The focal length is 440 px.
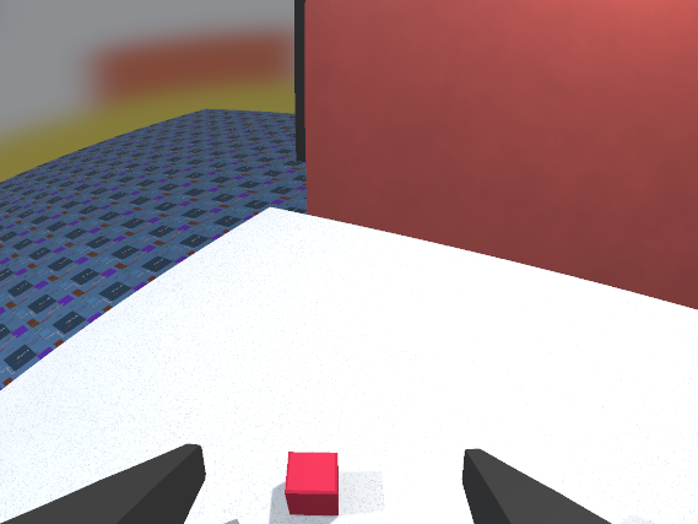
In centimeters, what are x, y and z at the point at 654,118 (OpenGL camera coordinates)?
(32.9, 16.0, -38.2)

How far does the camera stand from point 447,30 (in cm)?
45.0

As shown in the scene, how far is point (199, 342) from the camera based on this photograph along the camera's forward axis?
1.043 ft

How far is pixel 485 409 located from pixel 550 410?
4.5cm

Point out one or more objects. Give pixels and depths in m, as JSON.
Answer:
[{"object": "block", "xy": [312, 484], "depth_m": 0.190}]

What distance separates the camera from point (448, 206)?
0.55 metres

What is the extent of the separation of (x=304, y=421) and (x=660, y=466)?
22.8cm

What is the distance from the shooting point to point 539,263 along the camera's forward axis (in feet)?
1.72

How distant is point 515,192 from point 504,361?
26.8cm

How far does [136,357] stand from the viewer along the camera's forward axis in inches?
11.82

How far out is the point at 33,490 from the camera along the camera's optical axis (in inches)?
7.51

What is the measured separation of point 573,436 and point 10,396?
395mm

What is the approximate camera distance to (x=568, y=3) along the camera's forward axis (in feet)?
1.23

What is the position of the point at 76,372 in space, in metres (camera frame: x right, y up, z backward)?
(-0.206, -0.081, -0.281)

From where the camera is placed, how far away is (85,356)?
297mm
